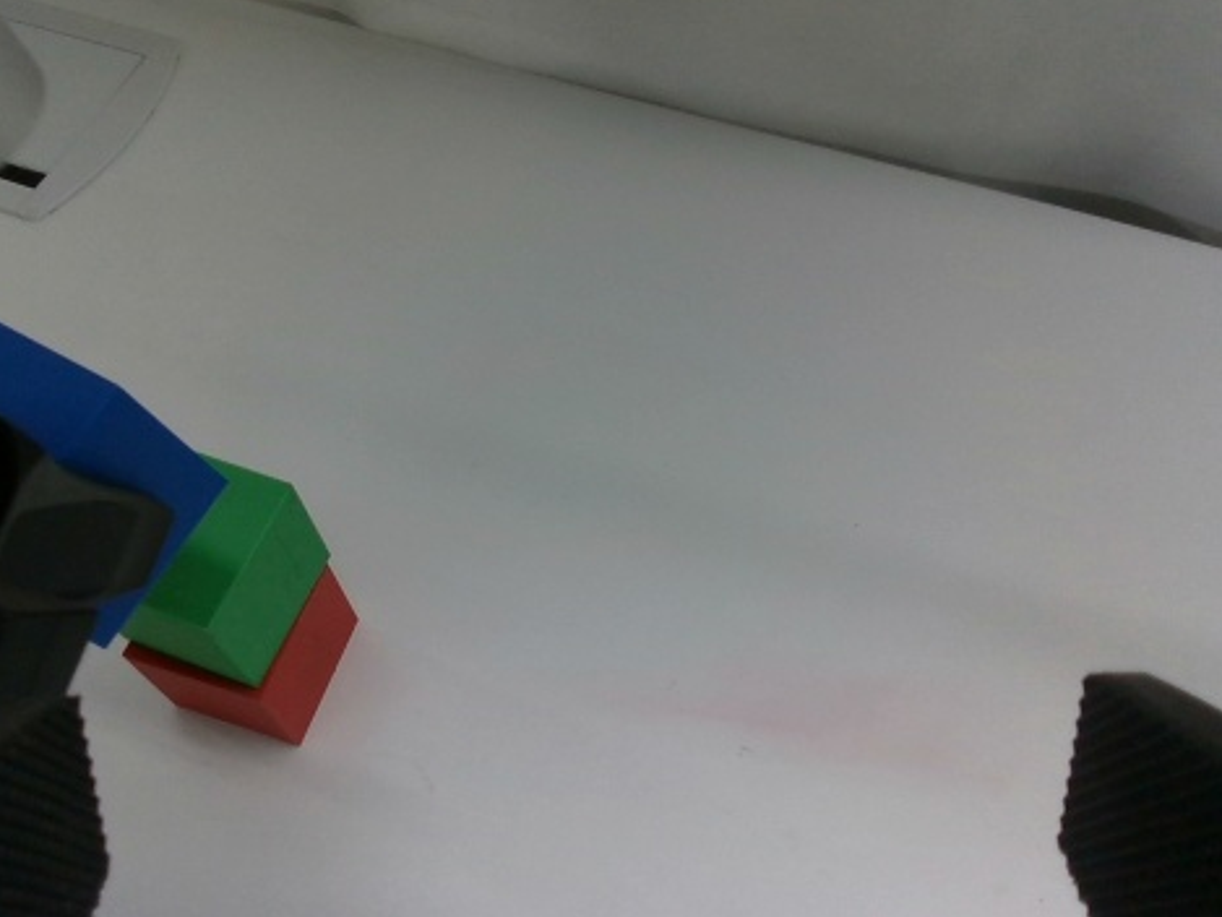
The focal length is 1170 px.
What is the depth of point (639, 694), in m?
0.42
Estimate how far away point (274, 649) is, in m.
0.38
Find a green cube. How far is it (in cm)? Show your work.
Pixel: (217, 616)
Edge pixels: (195, 663), (279, 481)
Size in the image = √((279 − 195)² + (663 − 481)²) = 200 px
True size ≈ 6.2 cm
Depth = focal length × true size / size in the image = 1170 × 6.2 / 200 = 36.3 cm
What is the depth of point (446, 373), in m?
0.49
